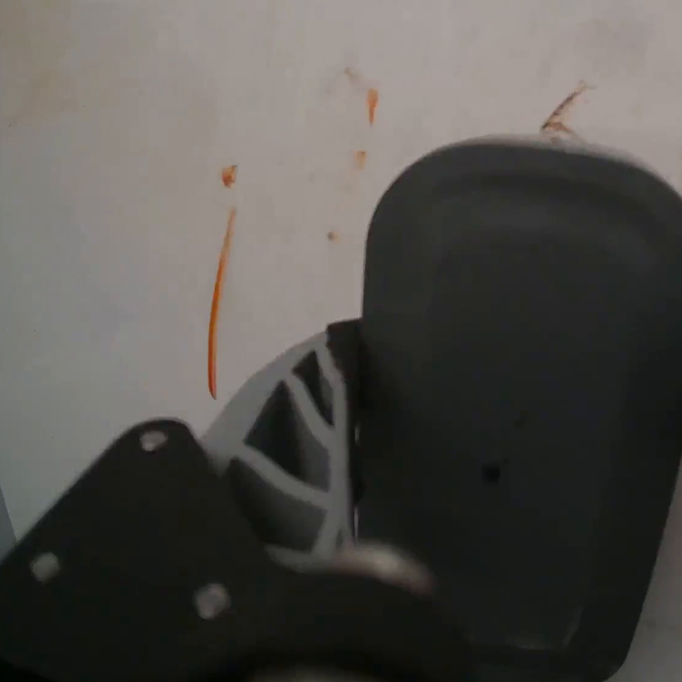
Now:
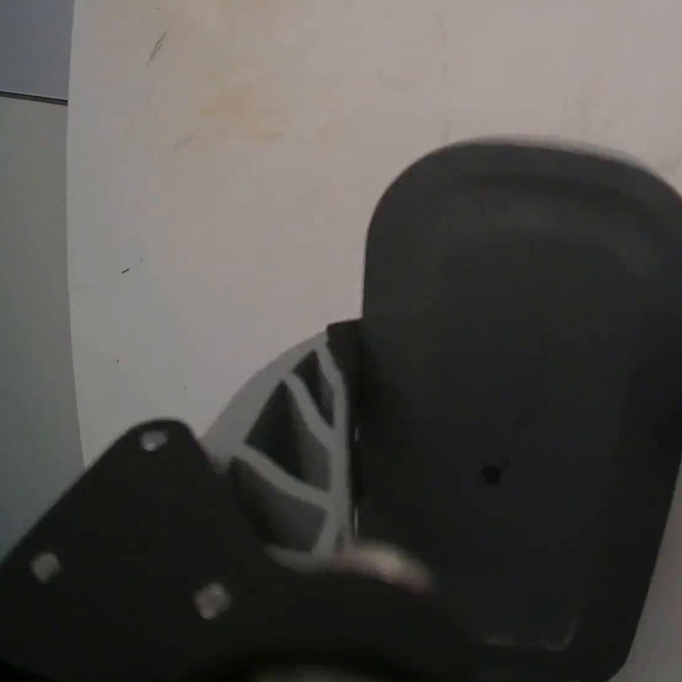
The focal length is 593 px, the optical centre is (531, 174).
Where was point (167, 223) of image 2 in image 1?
[8, 191]
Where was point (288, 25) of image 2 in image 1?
[70, 13]
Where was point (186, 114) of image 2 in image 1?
[13, 98]
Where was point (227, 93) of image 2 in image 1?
[37, 75]
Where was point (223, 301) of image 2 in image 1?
[48, 251]
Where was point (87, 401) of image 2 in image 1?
out of view
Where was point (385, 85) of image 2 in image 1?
[132, 51]
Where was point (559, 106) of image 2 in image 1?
[247, 49]
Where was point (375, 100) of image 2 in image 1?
[127, 64]
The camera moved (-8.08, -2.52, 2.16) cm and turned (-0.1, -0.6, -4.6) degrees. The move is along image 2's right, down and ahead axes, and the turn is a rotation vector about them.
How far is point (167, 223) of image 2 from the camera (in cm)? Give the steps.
Same point in image 1: (8, 191)
Lens distortion: too large to triangulate
Estimated depth: about 17.9 cm
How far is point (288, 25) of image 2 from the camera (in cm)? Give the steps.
Same point in image 1: (70, 13)
Lens distortion: too large to triangulate
Estimated depth: about 16.0 cm
